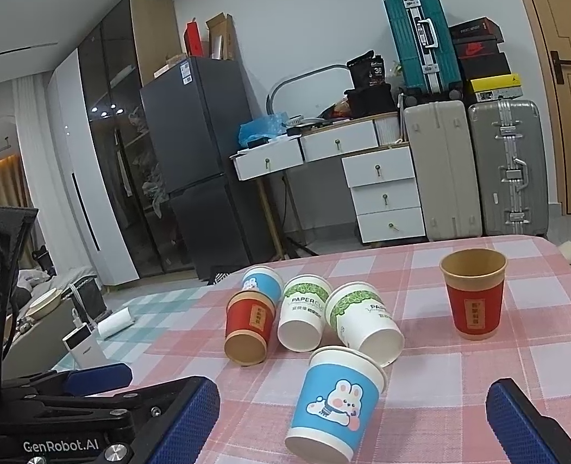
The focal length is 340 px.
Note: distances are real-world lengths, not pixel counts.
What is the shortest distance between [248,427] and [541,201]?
163.8 cm

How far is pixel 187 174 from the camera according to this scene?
2092 millimetres

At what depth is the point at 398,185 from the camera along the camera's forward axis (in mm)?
1611

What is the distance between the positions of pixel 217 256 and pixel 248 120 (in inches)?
37.86

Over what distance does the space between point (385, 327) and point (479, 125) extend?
1429 millimetres

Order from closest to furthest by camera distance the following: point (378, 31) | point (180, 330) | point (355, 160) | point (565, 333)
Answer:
point (565, 333)
point (180, 330)
point (355, 160)
point (378, 31)

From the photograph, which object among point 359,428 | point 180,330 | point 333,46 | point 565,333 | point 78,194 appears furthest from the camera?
point 78,194

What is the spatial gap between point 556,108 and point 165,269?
3.10 metres

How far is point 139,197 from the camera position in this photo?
252.5 centimetres

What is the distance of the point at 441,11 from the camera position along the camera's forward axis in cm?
127.1

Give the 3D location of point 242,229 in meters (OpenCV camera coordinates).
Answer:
(-0.268, -0.023, 2.081)

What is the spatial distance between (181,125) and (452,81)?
5.148 feet

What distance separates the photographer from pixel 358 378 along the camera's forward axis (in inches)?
9.46

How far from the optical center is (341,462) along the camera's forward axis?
20.3 cm

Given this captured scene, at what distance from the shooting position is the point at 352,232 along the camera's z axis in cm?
226.9

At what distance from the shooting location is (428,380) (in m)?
0.28

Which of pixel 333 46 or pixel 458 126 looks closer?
pixel 458 126

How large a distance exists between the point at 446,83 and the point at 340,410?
5.351 feet

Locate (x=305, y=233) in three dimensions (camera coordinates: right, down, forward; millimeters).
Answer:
(146, 14, 2431)

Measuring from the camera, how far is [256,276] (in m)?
0.52

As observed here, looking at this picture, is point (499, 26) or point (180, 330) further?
point (499, 26)

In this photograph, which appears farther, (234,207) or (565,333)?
(234,207)

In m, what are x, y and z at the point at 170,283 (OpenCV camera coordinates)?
(-0.923, 0.374, 2.520)
